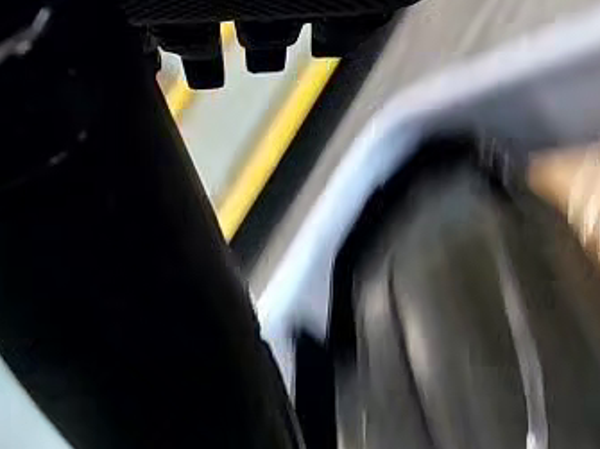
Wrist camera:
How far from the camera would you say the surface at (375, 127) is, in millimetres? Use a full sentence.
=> Relative to the camera, the surface at (375, 127) sits at a depth of 341 mm.
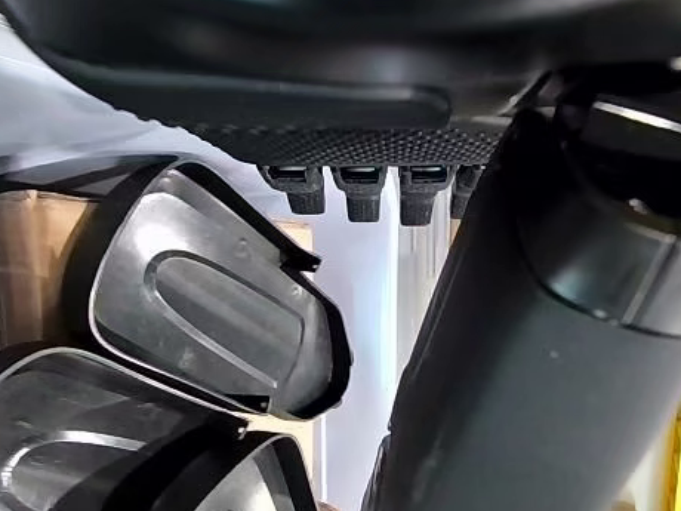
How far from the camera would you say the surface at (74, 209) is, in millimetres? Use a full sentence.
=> Relative to the camera, the surface at (74, 209) sits at a depth of 319 mm.
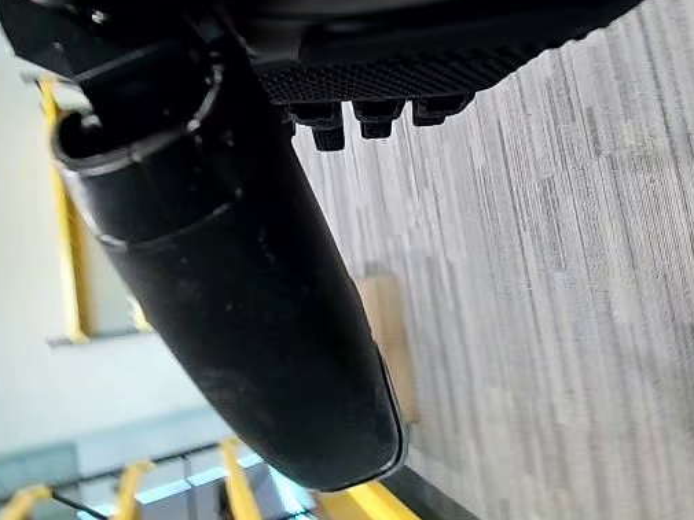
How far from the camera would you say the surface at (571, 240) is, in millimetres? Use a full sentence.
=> Relative to the camera, the surface at (571, 240) sits at a depth of 760 mm.
